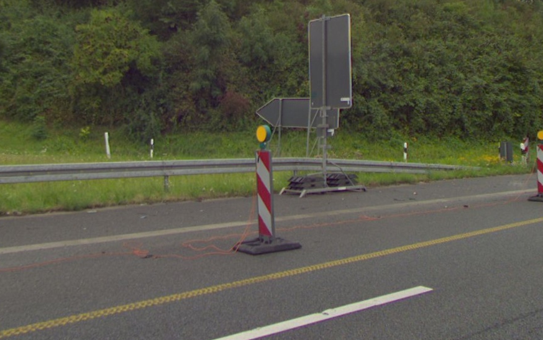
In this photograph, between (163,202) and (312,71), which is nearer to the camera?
(163,202)

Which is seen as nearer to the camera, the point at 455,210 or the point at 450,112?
the point at 455,210

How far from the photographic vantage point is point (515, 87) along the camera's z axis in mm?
41270

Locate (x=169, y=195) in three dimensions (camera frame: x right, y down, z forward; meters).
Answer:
(-2.09, 0.50, 12.39)

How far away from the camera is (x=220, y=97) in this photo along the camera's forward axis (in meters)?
33.0

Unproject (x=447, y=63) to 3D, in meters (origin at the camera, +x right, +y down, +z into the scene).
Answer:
(11.19, -6.64, 40.78)

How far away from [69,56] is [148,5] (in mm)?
5675

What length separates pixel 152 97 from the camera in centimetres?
3323

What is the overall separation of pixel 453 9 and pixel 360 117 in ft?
60.7

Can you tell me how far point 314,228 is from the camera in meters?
9.23

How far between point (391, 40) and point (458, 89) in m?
4.99

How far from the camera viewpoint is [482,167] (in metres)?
21.8

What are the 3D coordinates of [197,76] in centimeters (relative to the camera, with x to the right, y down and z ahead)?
(-411, -495, 3367)

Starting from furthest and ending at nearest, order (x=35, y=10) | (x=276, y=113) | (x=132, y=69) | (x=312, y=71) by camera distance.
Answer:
(x=35, y=10) → (x=132, y=69) → (x=276, y=113) → (x=312, y=71)

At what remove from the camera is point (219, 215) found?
10.0 m

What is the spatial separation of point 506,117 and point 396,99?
7.72 meters

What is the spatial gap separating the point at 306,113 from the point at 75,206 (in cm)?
1158

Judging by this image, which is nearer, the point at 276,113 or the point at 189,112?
the point at 276,113

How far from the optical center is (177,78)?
112ft

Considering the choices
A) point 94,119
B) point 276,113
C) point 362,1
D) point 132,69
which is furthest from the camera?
point 362,1

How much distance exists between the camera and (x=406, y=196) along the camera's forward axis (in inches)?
536

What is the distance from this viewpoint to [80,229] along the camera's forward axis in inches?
337

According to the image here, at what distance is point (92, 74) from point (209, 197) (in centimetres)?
2139
